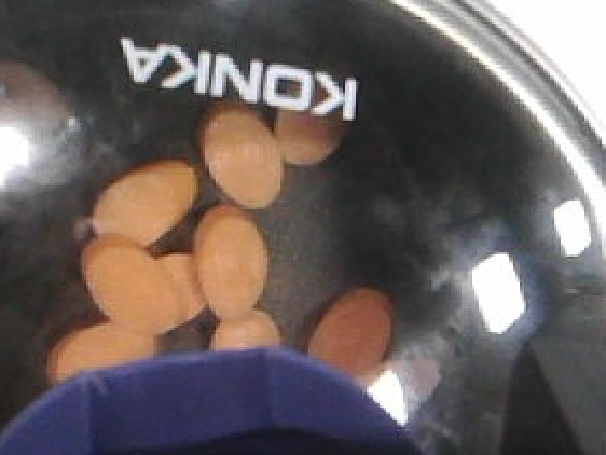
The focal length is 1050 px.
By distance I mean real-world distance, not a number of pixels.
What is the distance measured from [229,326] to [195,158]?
0.127ft

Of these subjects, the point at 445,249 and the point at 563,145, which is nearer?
the point at 563,145

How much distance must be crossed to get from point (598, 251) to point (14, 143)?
12.6 cm

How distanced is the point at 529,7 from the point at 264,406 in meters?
0.166

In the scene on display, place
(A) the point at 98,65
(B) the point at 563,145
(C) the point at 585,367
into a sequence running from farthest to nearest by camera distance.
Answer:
(A) the point at 98,65 → (B) the point at 563,145 → (C) the point at 585,367

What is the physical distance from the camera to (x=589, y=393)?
101 mm

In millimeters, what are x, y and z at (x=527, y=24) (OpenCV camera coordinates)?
(54, -49, 260)

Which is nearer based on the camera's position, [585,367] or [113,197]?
[585,367]

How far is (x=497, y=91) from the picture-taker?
0.167 m

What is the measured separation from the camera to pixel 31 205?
9.19 inches

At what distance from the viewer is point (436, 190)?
0.238 meters

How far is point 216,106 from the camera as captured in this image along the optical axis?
0.771ft

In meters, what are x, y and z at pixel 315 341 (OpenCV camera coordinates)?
(0.003, 0.026, 0.244)

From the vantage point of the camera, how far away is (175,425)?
0.122 m

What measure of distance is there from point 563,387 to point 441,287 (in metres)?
0.145

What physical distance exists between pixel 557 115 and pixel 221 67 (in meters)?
0.086

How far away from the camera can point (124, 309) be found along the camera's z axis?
23.6cm

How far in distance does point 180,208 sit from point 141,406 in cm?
12.0

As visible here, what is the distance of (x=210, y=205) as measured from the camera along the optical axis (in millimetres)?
239

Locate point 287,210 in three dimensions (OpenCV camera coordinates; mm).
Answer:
(-3, -4, 241)

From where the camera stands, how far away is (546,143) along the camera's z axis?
16.9cm

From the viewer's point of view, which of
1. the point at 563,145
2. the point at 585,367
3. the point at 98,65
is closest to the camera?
the point at 585,367

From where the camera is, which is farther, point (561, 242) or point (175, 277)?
point (175, 277)
